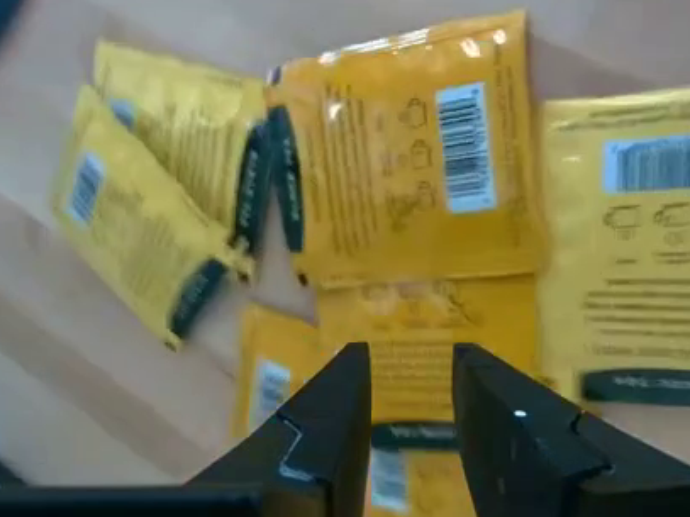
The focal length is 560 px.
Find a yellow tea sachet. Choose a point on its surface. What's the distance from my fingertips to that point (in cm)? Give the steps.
Where the fingertips would meet: pixel (420, 373), depth: about 10.9 cm
Yellow tea sachet: pixel (399, 114), depth: about 14.6 cm
Ahead = object depth - fingertip depth = 14.6 - 10.9 = 3.7 cm
Right of the fingertips: about -0.2 cm
Down from the fingertips: about -6.2 cm
Total distance = sqrt(ahead^2 + right^2 + down^2) = sqrt(3.7^2 + (-0.2)^2 + (-6.2)^2) = 7.2 cm
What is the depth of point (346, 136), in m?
0.15
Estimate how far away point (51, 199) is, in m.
0.22
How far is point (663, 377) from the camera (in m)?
0.14
